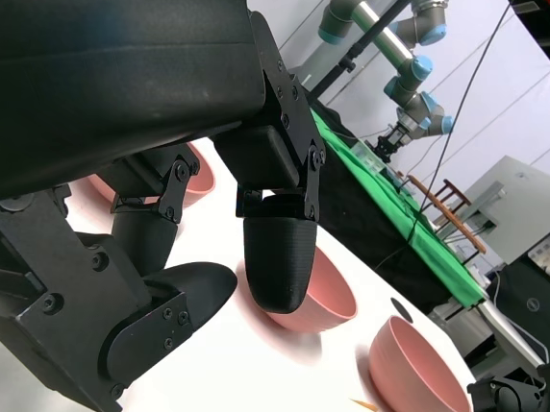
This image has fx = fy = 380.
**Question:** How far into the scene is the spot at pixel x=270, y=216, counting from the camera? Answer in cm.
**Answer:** 13.6 centimetres

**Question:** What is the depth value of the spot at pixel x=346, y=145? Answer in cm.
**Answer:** 124.5 centimetres

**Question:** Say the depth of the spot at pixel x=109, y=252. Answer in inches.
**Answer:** 3.4 inches

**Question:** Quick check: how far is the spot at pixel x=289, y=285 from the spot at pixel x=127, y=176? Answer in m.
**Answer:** 0.068 metres

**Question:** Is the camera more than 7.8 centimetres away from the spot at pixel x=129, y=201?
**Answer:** Yep

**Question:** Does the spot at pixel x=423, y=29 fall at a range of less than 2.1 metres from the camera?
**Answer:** Yep

